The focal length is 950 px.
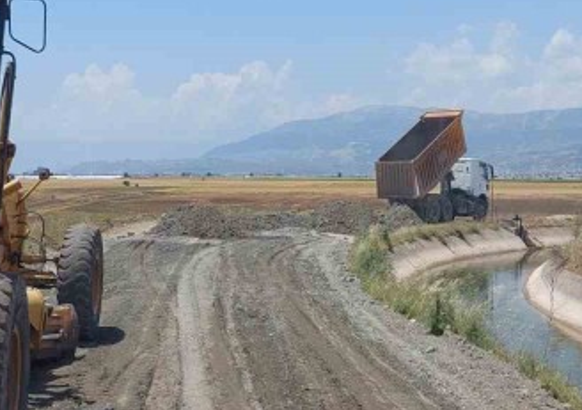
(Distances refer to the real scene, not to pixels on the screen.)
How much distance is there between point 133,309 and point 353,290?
20.1ft

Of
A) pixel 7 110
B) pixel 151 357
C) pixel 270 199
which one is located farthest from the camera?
pixel 270 199

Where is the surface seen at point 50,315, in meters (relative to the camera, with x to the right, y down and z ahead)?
(-3.05, 1.39, 12.28)

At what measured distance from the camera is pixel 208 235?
36.3 m

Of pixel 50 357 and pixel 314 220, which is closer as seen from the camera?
pixel 50 357

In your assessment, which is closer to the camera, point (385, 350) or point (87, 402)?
point (87, 402)

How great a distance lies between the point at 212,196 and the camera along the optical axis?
78.4 metres

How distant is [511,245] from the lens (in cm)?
4619

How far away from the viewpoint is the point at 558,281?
2980 cm

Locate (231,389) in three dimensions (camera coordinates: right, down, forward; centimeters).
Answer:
(-73, 227, 1200)

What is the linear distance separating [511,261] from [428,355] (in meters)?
28.4

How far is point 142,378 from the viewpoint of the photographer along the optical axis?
486 inches

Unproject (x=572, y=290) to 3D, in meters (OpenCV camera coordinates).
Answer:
(8.30, 2.51, 28.13)

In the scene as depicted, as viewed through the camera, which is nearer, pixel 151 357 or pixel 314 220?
pixel 151 357

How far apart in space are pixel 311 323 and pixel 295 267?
31.5ft

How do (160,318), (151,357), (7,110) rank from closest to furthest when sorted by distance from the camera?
(7,110), (151,357), (160,318)

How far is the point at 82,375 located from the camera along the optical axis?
12521 millimetres

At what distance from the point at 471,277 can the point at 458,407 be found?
971 inches

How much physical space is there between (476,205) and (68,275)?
37.1 m

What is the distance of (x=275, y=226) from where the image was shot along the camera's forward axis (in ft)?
138

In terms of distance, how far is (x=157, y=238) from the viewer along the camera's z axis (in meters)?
35.1

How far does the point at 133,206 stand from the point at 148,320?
45.9 metres

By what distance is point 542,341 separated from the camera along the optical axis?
22848 mm
